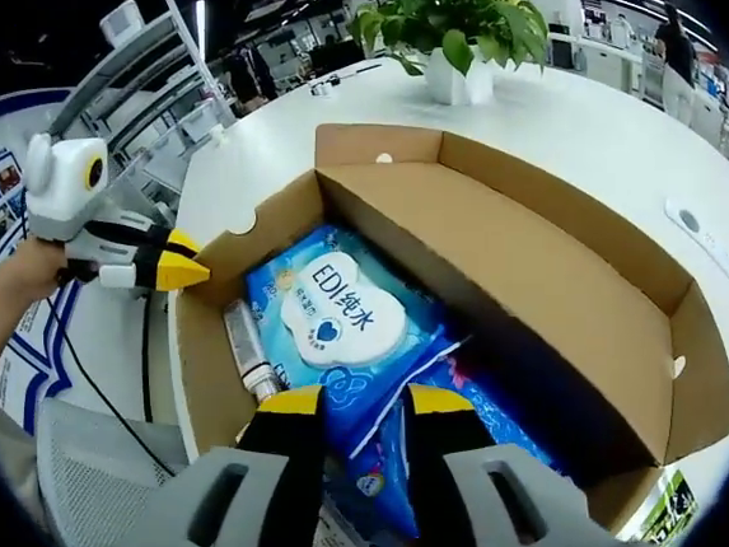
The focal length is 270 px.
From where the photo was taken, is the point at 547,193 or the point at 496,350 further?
the point at 547,193

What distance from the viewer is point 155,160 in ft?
2.366

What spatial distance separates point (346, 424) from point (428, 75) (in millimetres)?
571

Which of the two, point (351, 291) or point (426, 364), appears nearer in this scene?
point (426, 364)

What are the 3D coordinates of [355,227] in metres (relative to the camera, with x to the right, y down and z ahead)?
(-0.007, -0.036, 0.208)

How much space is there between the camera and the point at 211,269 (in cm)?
20.7

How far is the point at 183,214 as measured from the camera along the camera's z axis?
54.3cm

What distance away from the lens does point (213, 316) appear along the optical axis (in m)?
0.210

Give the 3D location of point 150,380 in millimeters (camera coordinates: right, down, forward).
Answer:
(-1441, 735, 1273)

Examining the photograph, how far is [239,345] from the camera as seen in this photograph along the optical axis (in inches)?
7.80

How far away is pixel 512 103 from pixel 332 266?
0.484 metres

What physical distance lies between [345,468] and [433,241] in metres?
0.125

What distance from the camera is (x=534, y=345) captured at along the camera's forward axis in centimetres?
8.7

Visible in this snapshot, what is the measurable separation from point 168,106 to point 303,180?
10.177ft

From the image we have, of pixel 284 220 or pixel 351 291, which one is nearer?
pixel 351 291

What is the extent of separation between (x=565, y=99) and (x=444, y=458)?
0.658 meters

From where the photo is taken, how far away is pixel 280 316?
8.05 inches

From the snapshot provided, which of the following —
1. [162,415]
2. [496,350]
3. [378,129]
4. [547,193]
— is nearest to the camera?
[496,350]

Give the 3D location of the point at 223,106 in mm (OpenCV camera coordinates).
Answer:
(-1008, -1190, 1444)

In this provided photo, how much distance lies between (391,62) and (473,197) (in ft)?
3.810

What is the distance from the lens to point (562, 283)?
11.3 cm

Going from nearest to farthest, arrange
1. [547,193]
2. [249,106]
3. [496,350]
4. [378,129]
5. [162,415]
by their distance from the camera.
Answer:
[496,350] < [547,193] < [378,129] < [162,415] < [249,106]

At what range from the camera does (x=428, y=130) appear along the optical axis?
0.831 feet
